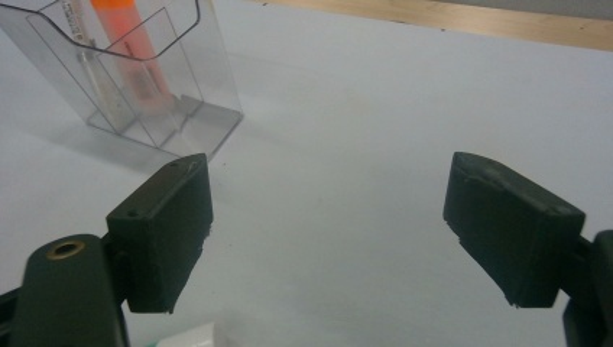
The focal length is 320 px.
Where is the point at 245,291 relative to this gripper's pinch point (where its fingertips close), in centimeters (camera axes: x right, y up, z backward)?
(-4.2, -5.8, -5.8)

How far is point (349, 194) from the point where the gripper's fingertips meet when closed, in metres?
0.094

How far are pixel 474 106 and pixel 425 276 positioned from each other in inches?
5.87

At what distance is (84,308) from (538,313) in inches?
7.46

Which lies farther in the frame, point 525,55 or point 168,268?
point 525,55

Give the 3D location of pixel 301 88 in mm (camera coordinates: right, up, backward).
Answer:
(-4, 73, -271)

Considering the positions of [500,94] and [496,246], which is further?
[500,94]

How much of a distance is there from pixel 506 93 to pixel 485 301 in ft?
0.573

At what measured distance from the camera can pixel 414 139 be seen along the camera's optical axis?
22.8cm

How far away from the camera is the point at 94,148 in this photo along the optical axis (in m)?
0.244

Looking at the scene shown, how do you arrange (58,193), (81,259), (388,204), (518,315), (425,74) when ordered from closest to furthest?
1. (81,259)
2. (518,315)
3. (388,204)
4. (58,193)
5. (425,74)

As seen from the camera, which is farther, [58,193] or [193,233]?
[58,193]

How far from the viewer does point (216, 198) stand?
0.209m

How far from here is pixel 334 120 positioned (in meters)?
0.245

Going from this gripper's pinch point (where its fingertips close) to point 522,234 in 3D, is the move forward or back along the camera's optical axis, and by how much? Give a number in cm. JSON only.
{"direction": "back", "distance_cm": 4.1}

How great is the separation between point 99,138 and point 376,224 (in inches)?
8.89

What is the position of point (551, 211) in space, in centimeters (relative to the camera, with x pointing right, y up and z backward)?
(5.2, -0.8, -6.6)

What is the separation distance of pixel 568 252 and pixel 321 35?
301 mm

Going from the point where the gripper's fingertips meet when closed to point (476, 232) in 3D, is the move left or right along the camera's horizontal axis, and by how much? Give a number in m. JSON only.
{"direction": "right", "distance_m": 0.038}

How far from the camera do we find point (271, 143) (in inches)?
9.25

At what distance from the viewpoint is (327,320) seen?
15.9 centimetres

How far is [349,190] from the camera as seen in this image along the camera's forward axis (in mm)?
206

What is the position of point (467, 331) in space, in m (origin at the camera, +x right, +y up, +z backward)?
(0.079, -0.077, -0.152)

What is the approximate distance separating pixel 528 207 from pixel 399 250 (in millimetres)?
115

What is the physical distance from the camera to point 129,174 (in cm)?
22.6

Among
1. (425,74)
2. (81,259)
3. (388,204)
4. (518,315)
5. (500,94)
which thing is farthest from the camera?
(425,74)

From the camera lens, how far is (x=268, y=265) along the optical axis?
0.179m
